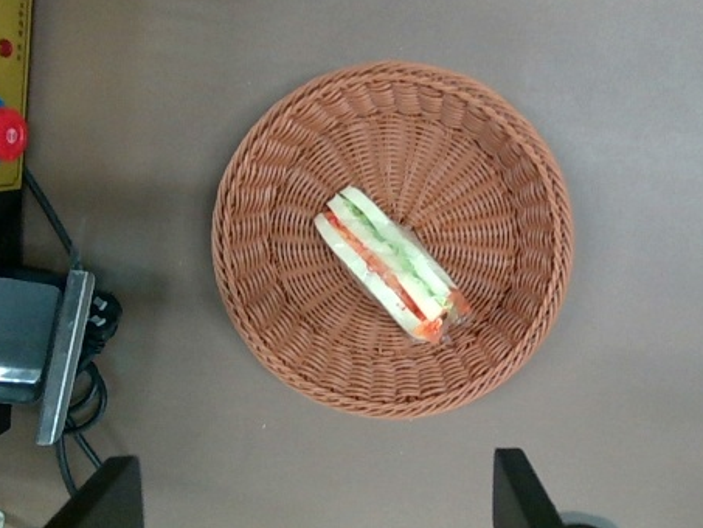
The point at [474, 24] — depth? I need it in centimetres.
50.4 cm
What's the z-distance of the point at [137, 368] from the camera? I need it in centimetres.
59.1 cm
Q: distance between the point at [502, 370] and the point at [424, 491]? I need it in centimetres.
16.8 cm
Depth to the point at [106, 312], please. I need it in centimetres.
55.7 cm
